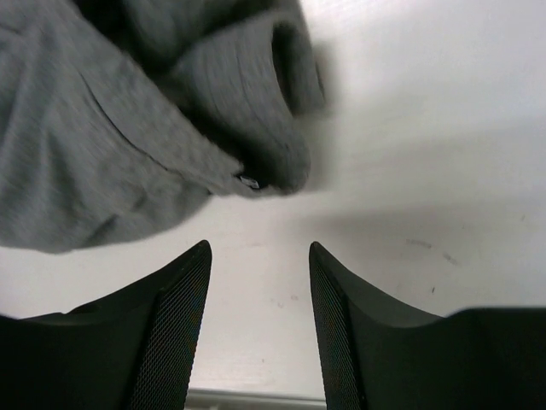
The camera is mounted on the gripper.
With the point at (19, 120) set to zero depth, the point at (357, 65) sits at -0.04 m.
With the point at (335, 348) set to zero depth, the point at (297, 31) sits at 0.08 m.
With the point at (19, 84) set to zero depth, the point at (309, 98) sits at -0.04 m.
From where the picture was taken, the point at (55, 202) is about 0.25 m away.
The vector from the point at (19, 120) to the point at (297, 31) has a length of 0.20 m.
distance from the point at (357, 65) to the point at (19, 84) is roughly 0.23 m
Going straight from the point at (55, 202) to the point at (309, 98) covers 0.20 m.
